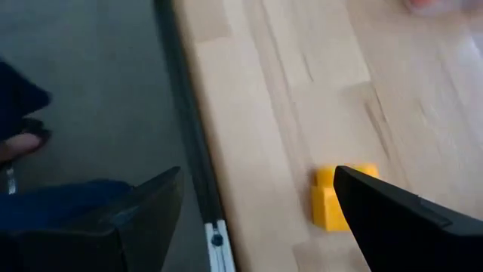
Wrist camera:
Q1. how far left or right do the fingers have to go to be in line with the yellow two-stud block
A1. 2.8 inches to the right

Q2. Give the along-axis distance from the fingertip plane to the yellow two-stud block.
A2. 3.6 inches

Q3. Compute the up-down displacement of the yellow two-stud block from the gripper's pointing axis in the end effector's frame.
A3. 3.6 inches down

